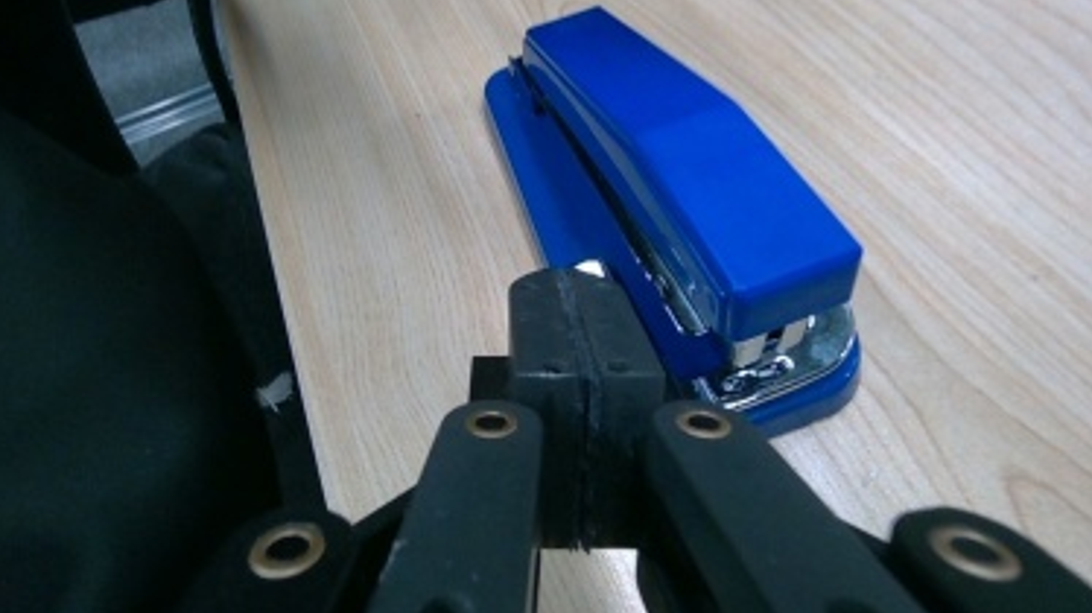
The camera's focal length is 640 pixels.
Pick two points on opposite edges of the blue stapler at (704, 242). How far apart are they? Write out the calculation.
Real size ≈ 12.6 cm
Edge pixels: (512, 61), (855, 383)
Apparent size = √((855 - 512)² + (383 - 61)²) = 470 px
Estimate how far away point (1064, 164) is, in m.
0.165
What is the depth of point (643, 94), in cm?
12.9
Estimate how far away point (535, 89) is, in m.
0.180
